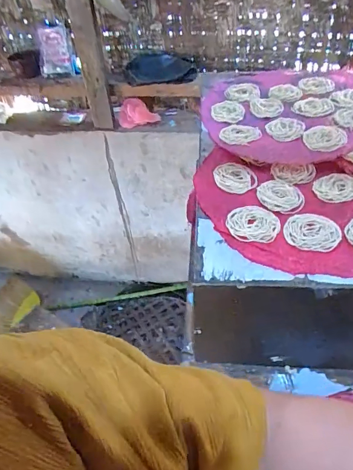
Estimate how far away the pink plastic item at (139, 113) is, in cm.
115.3
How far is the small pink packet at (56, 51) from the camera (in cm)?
108.9
